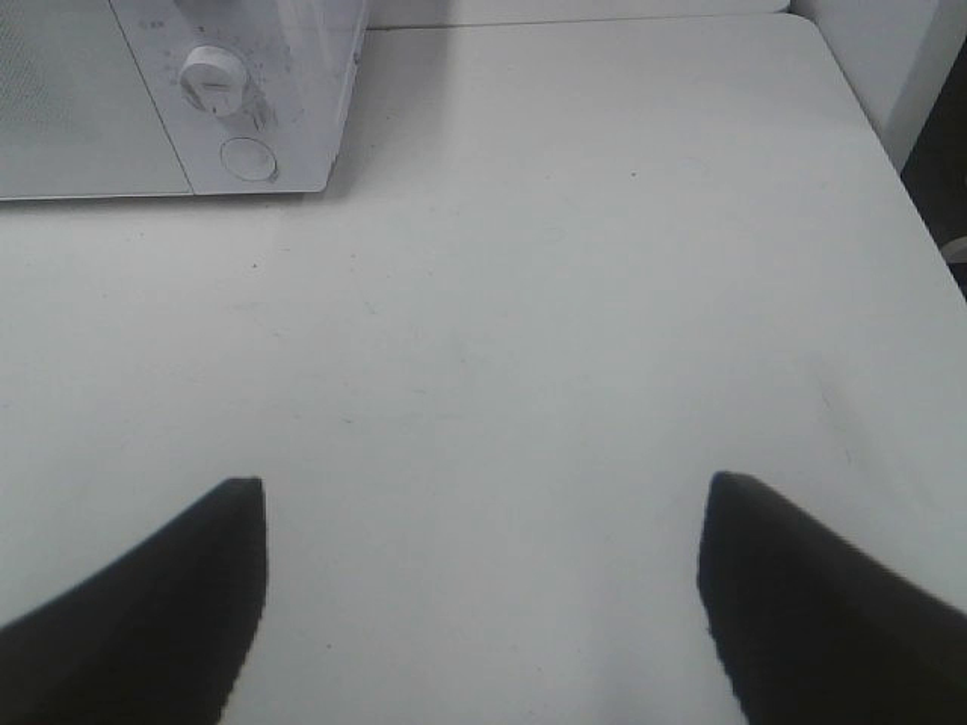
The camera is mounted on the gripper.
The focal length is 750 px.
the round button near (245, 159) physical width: 3.6 centimetres
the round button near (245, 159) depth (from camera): 50.1 centimetres
